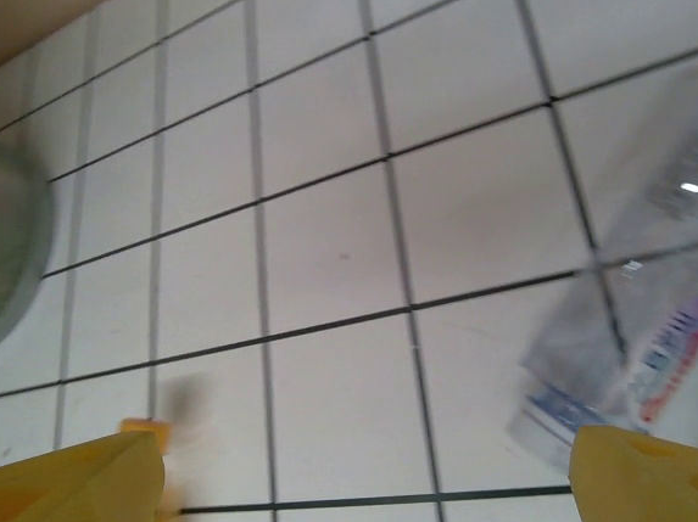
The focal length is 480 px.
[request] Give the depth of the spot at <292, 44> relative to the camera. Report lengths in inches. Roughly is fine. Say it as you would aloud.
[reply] fifteen inches
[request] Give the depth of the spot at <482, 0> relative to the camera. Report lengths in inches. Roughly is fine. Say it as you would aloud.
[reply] twelve inches
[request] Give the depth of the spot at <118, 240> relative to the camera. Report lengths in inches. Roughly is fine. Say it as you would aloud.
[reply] sixteen inches
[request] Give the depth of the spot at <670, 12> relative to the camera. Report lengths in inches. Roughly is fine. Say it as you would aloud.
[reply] ten inches
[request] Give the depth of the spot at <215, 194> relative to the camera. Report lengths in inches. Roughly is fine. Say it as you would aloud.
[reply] fourteen inches
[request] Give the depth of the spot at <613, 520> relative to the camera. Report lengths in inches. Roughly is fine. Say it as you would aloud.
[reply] three inches
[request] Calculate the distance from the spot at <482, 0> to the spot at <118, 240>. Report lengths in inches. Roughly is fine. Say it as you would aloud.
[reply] thirteen inches
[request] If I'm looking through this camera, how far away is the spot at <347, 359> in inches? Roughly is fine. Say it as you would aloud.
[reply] eleven inches
